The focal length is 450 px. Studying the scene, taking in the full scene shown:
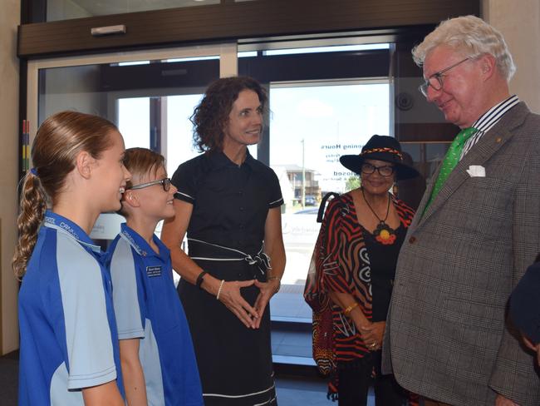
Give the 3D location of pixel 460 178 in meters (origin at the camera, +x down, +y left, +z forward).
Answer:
(-0.07, -0.54, 1.28)

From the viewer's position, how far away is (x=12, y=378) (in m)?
3.27

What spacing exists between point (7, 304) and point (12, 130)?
1465mm

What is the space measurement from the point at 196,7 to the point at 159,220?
7.44ft

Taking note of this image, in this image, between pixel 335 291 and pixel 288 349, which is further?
pixel 288 349

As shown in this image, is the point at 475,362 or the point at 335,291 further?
the point at 335,291

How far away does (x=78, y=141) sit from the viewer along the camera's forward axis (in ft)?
3.56

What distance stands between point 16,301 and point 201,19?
2.82m

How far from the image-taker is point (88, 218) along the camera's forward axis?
1091mm

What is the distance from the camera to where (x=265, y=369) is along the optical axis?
1855mm

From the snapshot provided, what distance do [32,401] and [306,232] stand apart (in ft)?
10.6

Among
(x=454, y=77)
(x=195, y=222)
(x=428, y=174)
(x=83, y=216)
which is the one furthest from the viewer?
(x=428, y=174)

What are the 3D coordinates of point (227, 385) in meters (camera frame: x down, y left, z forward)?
(0.72, 0.17, 1.79)

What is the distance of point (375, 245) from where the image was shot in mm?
2057

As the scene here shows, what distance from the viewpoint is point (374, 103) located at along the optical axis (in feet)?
12.3

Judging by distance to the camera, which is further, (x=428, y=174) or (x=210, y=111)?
(x=428, y=174)

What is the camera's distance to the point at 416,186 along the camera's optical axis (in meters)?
3.27

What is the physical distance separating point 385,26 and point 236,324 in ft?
7.36

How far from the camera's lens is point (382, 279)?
6.68ft

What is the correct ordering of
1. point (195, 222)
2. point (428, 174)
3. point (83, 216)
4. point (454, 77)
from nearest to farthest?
point (83, 216) → point (454, 77) → point (195, 222) → point (428, 174)

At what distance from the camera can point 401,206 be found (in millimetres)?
2203

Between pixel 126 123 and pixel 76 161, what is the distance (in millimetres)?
2752

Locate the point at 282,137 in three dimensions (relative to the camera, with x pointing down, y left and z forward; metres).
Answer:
(-0.59, -0.11, 4.09)
